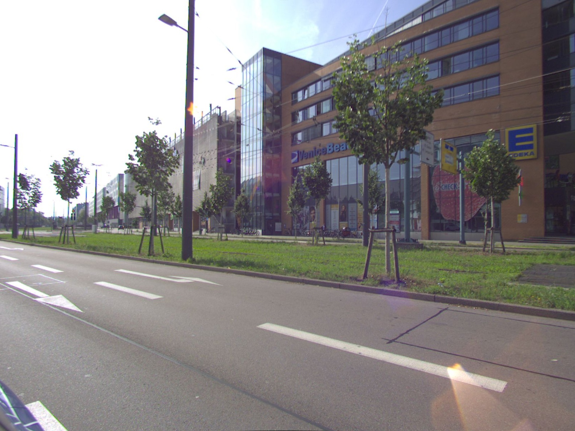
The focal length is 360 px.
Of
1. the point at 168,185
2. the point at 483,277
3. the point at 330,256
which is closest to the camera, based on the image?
the point at 483,277

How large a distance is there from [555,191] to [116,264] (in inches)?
1559

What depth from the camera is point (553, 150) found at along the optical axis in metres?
40.2

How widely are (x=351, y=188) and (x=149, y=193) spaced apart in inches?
1336

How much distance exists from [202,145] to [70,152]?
54.1 metres

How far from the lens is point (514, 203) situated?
33.0 metres

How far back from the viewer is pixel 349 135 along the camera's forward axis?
8199mm

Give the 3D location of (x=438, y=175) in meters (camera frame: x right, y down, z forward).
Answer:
(16.02, -4.11, 38.02)

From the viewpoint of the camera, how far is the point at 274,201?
60.4 meters

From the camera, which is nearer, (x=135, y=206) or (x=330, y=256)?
(x=330, y=256)

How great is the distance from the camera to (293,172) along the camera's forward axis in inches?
2220

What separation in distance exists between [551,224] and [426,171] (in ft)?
42.2

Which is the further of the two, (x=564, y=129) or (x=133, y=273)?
(x=564, y=129)

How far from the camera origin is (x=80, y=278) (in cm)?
985

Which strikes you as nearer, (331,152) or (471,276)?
(471,276)

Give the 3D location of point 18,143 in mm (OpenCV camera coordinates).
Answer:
(-25400, -6587, 33683)

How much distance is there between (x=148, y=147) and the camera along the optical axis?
15.4 meters

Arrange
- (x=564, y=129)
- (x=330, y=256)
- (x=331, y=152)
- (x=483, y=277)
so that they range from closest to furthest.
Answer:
(x=483, y=277), (x=330, y=256), (x=564, y=129), (x=331, y=152)

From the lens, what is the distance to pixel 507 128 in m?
33.4

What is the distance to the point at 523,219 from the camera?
32496mm

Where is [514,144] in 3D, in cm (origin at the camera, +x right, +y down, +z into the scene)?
(2076, -630, 3291)

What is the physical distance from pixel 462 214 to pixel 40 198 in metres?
36.8

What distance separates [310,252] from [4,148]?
31.0 m
